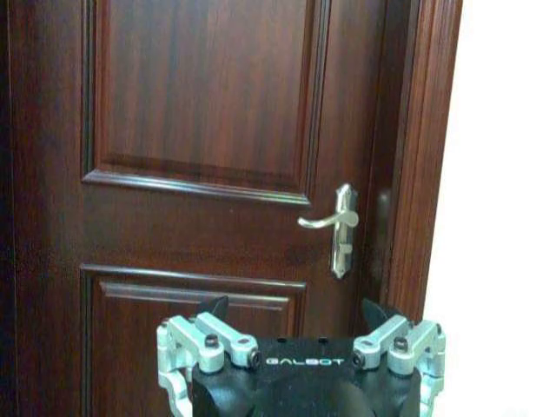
Tell me how far into the scene the dark wooden door located at x=209, y=130 sits, measured from the camera.
Options: 54.1 centimeters | 30.6 centimeters
54.1 centimeters
Under 40 centimeters from the camera, pixel x=125, y=210?
Options: No | Yes
No
I'm checking: pixel x=90, y=286 further than 100 centimeters from the camera?
Options: No | Yes
No
what depth is pixel x=292, y=301 at
Options: 84.3 centimeters | 40.7 centimeters | 58.6 centimeters
58.6 centimeters
how far away is pixel x=537, y=142 from the dark wooden door located at x=209, y=130
Options: 35.5 centimeters | 59.2 centimeters
59.2 centimeters
Would you say pixel x=178, y=196 sits under 30 centimeters away from the camera?
Options: Yes | No
No
